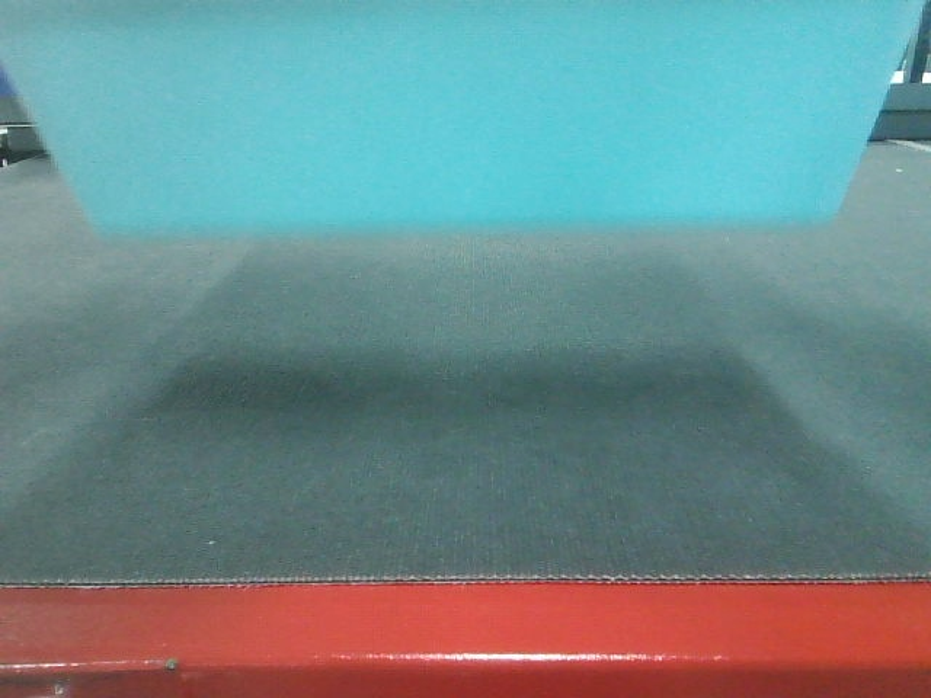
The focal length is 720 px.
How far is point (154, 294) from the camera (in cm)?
53.8
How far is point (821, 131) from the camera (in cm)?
25.0
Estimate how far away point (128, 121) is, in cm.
26.1
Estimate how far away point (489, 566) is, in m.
0.26
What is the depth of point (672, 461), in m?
0.32
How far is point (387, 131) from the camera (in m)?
0.26
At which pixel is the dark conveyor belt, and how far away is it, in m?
(685, 403), 0.372 m
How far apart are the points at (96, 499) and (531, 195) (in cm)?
22.2
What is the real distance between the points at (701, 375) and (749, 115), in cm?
18.0
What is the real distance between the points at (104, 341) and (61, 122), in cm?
22.7
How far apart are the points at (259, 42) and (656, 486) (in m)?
0.23
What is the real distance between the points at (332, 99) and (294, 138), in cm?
2.2
